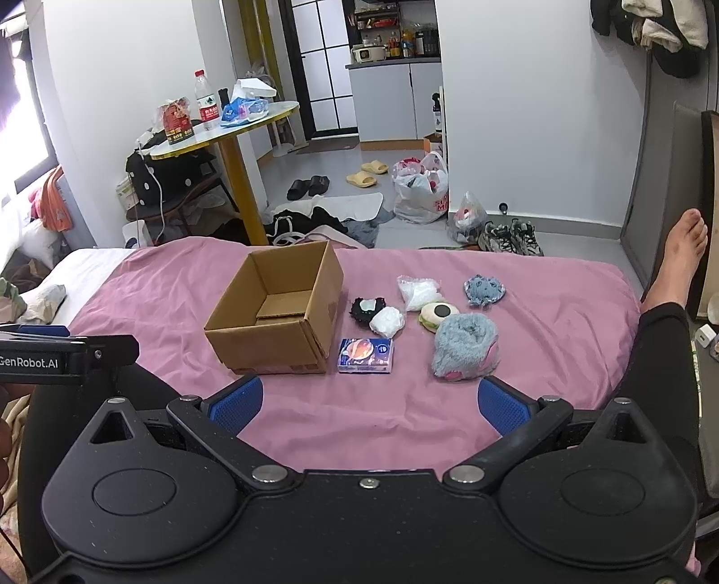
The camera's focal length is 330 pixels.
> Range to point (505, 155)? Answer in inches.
50.5 inches.
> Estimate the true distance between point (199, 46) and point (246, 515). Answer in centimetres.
186.3 centimetres.
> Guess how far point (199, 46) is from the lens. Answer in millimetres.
1142 millimetres.
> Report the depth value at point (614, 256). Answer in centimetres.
123.2 centimetres.
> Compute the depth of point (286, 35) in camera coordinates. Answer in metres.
2.374 metres.
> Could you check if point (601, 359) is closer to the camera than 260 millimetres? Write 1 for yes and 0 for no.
0
